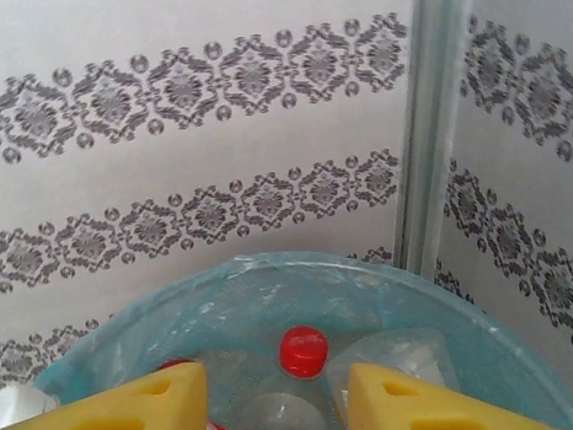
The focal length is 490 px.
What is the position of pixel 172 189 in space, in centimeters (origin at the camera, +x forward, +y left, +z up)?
(45.3, 10.7, 2.4)

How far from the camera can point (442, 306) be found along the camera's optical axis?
274 millimetres

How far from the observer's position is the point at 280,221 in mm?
510

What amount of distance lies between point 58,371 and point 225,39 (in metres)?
0.272

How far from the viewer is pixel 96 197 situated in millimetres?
436

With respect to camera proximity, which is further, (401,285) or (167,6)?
(167,6)

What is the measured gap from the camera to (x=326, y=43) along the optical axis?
0.411 metres

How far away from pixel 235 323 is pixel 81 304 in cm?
26.5

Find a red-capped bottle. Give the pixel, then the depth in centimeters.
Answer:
(301, 351), 30.1 centimeters

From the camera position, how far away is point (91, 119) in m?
0.394

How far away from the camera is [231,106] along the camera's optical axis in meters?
0.421

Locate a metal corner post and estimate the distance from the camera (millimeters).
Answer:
(438, 92), 428 millimeters

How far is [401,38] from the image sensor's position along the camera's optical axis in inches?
16.79

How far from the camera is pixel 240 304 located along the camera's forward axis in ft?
1.003

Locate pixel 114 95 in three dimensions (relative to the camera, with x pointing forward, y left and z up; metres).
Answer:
(0.388, 0.140, 0.098)

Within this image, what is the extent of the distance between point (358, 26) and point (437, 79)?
0.272 feet

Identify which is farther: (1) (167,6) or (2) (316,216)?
(2) (316,216)

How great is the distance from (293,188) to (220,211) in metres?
0.077

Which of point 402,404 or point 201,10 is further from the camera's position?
point 201,10
